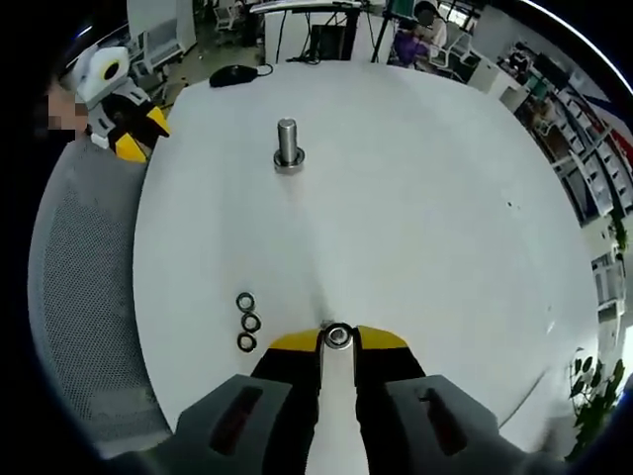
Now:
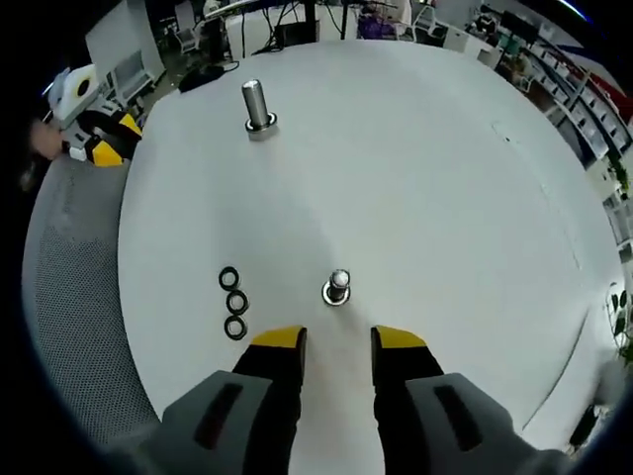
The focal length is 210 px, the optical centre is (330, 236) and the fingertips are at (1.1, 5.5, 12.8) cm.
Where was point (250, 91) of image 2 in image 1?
[285, 131]
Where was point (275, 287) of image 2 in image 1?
[284, 315]
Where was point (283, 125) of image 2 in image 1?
[308, 160]
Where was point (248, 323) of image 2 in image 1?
[258, 340]
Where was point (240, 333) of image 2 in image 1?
[250, 347]
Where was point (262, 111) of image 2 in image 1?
[292, 150]
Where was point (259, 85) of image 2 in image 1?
[294, 125]
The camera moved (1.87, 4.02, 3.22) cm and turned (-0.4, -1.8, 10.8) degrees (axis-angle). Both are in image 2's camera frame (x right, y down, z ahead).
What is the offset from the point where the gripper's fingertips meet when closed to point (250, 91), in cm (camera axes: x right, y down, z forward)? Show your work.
Match in image 1: (285, 131)
Lens distortion: too large to triangulate
Depth ≈ 15.3 cm
Right of the camera ≈ -7.6 cm
Down from the camera ≈ -13.8 cm
Offset = (right, down, depth) - fingertips = (-7.6, -13.8, 15.3) - (1.1, 5.5, 12.8) = (-8.7, -19.3, 2.5) cm
Between the fingers? no
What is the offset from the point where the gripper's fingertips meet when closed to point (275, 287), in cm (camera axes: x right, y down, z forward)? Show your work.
Match in image 1: (284, 315)
Lens distortion: too large to triangulate
Depth ≈ 14.8 cm
Right of the camera ≈ -4.1 cm
Down from the camera ≈ 3.8 cm
Offset = (right, down, depth) - fingertips = (-4.1, 3.8, 14.8) - (1.1, 5.5, 12.8) = (-5.2, -1.7, 2.0) cm
Between the fingers? no
